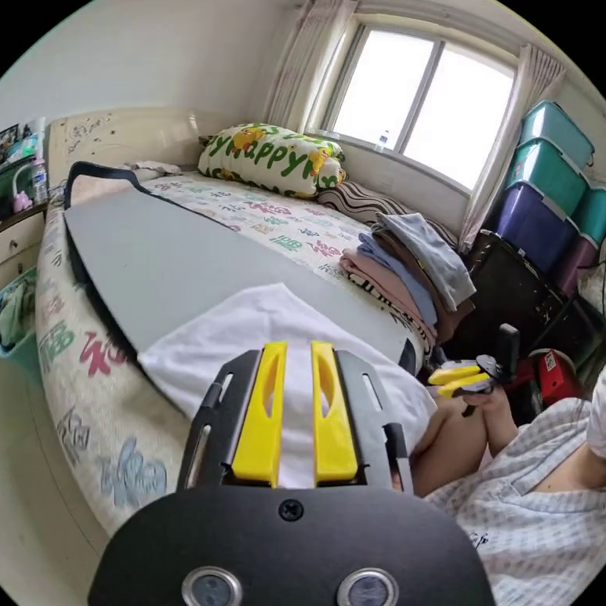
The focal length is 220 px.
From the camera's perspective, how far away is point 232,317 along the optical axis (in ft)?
1.218

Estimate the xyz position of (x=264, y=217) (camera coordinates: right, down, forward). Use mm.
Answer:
(-175, -404, 994)

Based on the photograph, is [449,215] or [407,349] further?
[449,215]

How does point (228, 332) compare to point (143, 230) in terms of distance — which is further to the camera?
point (143, 230)

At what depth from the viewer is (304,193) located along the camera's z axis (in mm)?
1609

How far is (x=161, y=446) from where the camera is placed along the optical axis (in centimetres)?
20.2

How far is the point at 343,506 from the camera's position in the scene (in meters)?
0.039

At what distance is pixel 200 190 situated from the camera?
4.109ft

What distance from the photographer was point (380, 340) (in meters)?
0.481

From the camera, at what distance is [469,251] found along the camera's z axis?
4.431 feet

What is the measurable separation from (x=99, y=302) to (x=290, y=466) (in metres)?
0.491

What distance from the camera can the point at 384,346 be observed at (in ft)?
1.540

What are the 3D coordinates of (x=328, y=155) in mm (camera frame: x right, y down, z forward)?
(197, -1148, 1516)

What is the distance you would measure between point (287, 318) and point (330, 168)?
5.124 feet

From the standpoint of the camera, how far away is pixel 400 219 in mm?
769

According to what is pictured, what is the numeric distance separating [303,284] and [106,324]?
0.467 m

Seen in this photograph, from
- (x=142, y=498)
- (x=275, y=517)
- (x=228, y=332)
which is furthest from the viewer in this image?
(x=228, y=332)

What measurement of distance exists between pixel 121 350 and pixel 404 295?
760 mm

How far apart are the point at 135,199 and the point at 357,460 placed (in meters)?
1.421

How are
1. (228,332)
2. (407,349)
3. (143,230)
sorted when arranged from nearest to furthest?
(228,332) < (407,349) < (143,230)

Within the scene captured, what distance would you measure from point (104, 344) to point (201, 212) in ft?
2.588

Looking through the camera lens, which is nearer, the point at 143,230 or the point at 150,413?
the point at 150,413

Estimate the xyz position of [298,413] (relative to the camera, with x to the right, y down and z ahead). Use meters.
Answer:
(-0.006, 0.153, 0.281)
